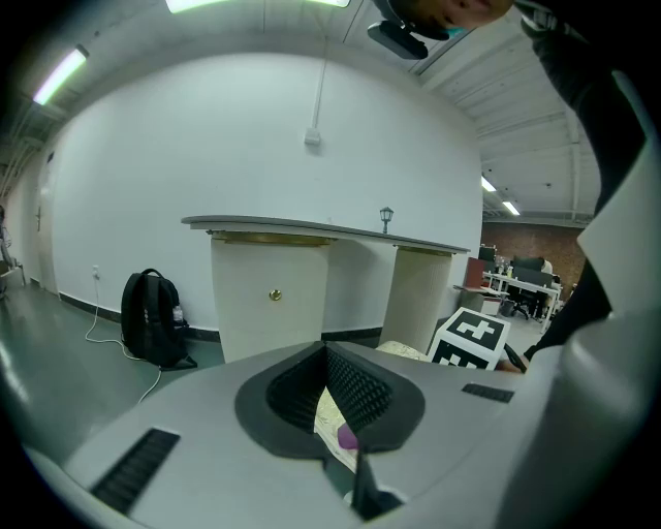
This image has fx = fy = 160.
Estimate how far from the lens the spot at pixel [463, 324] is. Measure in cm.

12.4 cm.

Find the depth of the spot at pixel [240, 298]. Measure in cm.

34.3 cm.

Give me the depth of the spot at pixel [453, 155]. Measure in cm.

105.0 cm.

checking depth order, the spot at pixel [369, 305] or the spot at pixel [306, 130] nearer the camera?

The spot at pixel [306, 130].

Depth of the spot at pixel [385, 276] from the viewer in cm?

105.9 cm.

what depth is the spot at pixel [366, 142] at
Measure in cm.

85.6 cm.

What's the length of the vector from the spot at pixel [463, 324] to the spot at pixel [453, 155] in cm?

178.2 cm.

